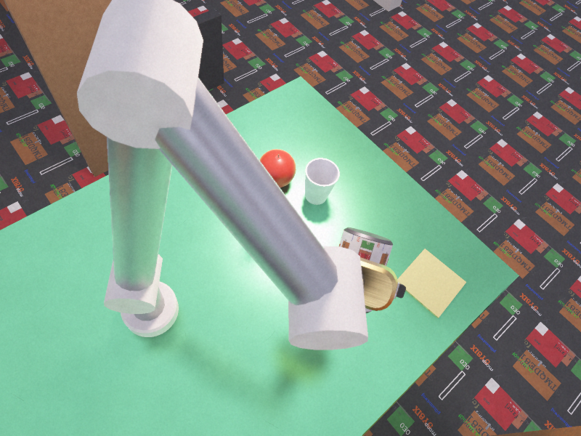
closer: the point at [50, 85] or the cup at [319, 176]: the cup at [319, 176]
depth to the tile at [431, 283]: 85.8 centimetres
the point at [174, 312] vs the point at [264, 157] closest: the point at [174, 312]
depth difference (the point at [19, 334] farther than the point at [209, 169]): 42.3 centimetres
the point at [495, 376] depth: 173.2 centimetres
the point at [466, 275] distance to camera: 88.1 centimetres
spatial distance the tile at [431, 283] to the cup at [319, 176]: 32.1 centimetres
